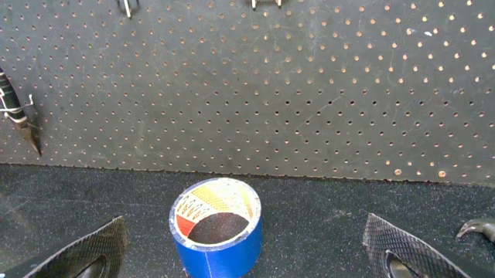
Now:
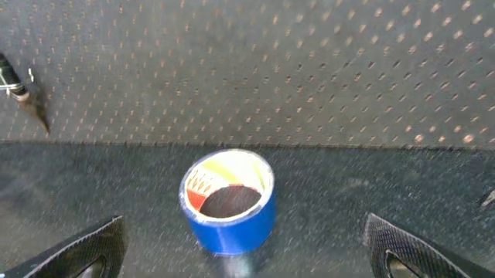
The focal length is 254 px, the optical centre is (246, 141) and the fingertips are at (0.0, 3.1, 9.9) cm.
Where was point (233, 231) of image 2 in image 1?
[221, 256]
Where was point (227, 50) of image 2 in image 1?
[221, 85]
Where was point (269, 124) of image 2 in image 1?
[258, 155]
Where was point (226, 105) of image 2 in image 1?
[218, 135]
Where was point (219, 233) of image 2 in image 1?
[206, 259]
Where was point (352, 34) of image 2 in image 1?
[334, 75]
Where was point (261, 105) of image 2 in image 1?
[251, 137]
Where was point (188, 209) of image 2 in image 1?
[177, 234]
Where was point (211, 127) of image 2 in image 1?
[203, 155]
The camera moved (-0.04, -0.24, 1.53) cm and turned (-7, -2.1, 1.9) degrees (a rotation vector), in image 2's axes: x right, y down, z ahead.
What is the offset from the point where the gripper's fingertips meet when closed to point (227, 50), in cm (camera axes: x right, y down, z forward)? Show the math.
Match in image 1: (221, 85)
Lens distortion: small
Without the rotation = (221, 85) rotated by (7, 2.1, -1.9) degrees = (227, 52)
Disparity in y = 52 - 50 = 2 px, too small to triangulate
Estimated depth ≈ 29.3 cm
Right of the camera = (x - centre x) × depth / focal length = (227 - 246) × 29.3 / 254 = -2.2 cm
Down from the camera = (y - centre y) × depth / focal length = (50 - 141) × 29.3 / 254 = -10.5 cm
From the fingertips = (right, down, depth) - fingertips = (-2.2, -10.5, 29.3) - (0.0, 3.1, 9.9) = (-2.2, -13.6, 19.4) cm
Is that point where the fingertips would close? no
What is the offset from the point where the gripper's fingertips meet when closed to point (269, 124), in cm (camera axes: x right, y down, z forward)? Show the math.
Match in image 1: (258, 155)
Lens distortion: small
Without the rotation = (258, 155) rotated by (7, 2.1, -1.9) degrees = (267, 123)
Disparity in x = 267 - 269 = -2 px, too small to triangulate
Estimated depth ≈ 32.8 cm
Right of the camera = (x - centre x) × depth / focal length = (269 - 246) × 32.8 / 254 = 3.0 cm
Down from the camera = (y - centre y) × depth / focal length = (124 - 141) × 32.8 / 254 = -2.2 cm
From the fingertips = (right, down, depth) - fingertips = (3.0, -2.2, 32.8) - (0.0, 3.1, 9.9) = (3.0, -5.3, 22.9) cm
Is that point where the fingertips would close? no
